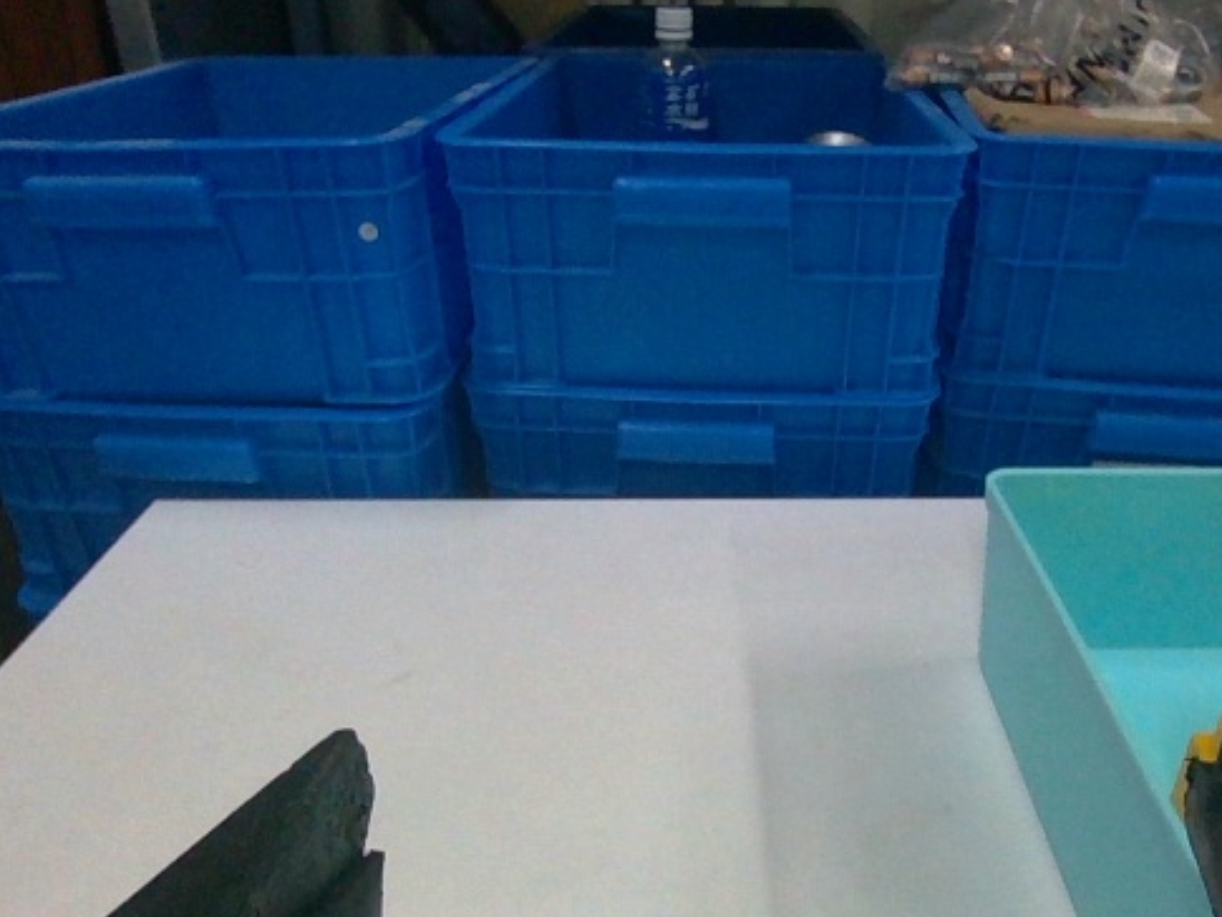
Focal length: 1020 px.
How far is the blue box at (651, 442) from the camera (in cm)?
68.1
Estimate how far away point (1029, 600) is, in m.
0.402
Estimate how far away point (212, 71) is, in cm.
88.9
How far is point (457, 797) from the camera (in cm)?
42.5
